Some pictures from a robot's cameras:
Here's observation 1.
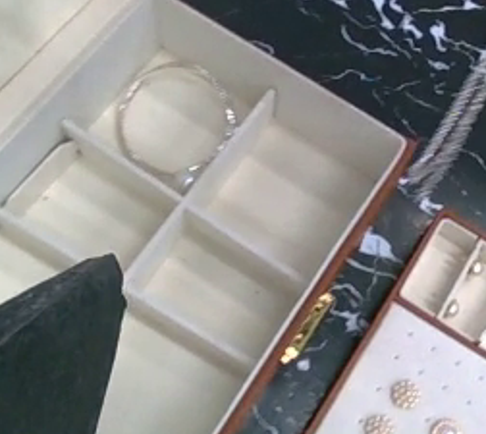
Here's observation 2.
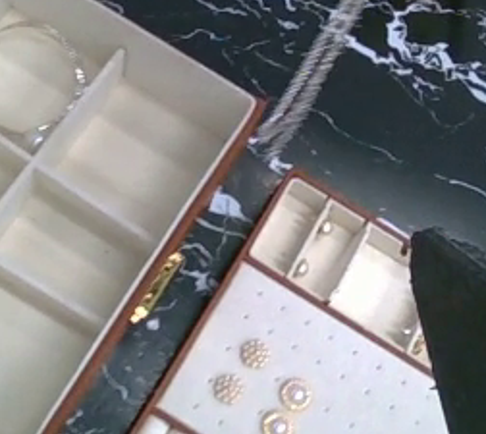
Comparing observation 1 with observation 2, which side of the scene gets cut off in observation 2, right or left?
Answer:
left
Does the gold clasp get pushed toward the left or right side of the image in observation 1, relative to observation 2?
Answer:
right
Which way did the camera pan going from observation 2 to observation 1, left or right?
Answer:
left
